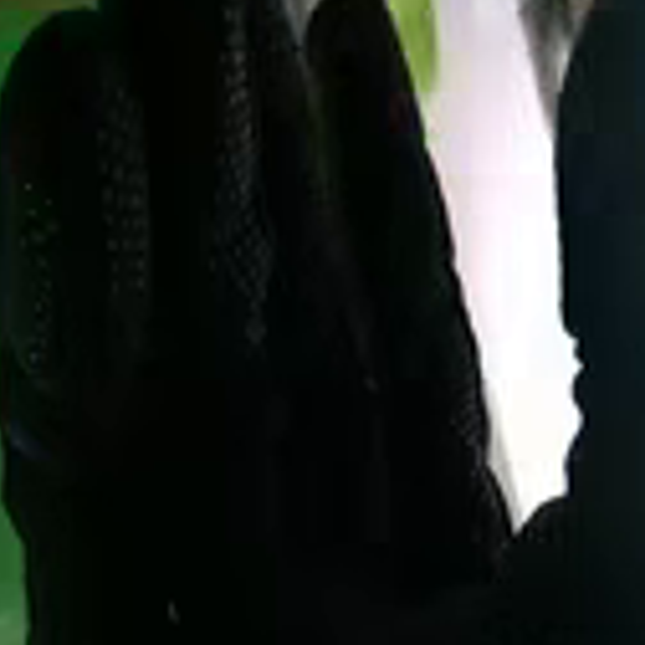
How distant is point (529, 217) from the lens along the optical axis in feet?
10.97

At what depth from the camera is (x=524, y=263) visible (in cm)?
329.2

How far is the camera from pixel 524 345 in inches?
126.13

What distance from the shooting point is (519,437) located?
3.09 metres

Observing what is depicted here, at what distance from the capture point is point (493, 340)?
313.2 centimetres
